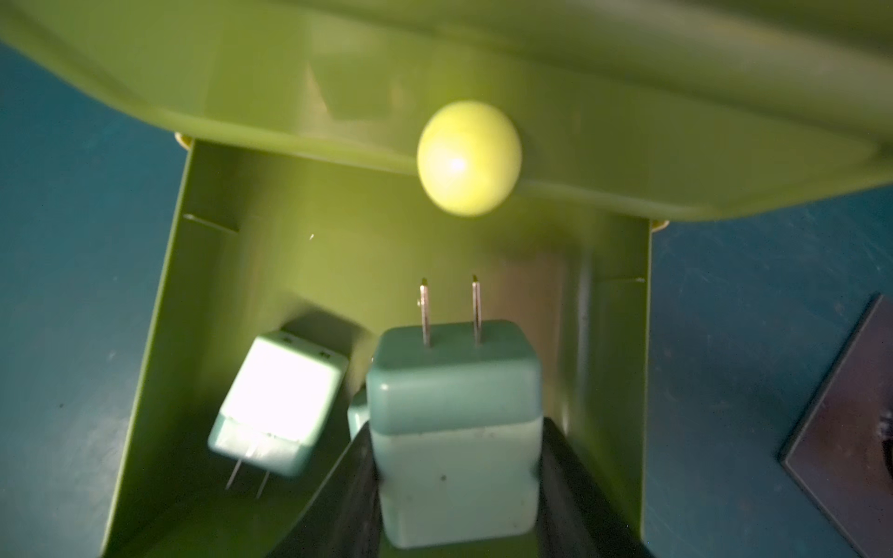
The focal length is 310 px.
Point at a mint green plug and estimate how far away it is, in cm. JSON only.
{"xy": [454, 416], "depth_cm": 7.1}
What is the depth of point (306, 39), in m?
0.06
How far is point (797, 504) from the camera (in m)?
0.20
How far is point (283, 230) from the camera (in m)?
0.17
